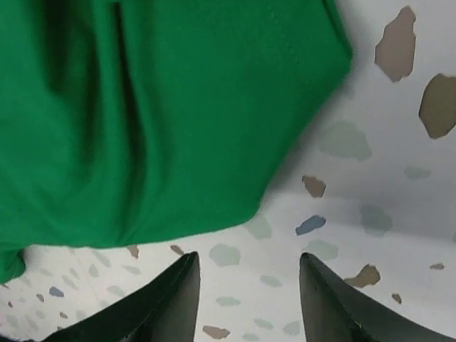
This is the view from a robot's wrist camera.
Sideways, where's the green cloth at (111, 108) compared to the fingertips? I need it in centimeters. 5.3 cm left
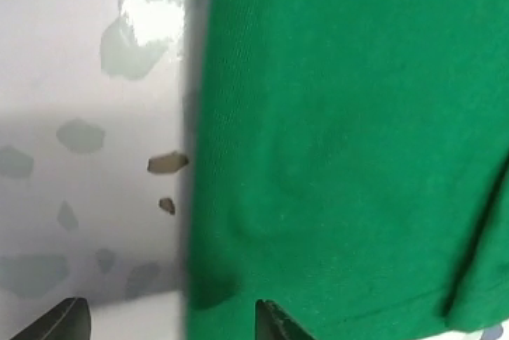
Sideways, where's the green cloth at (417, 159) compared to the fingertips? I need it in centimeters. 7.2 cm right
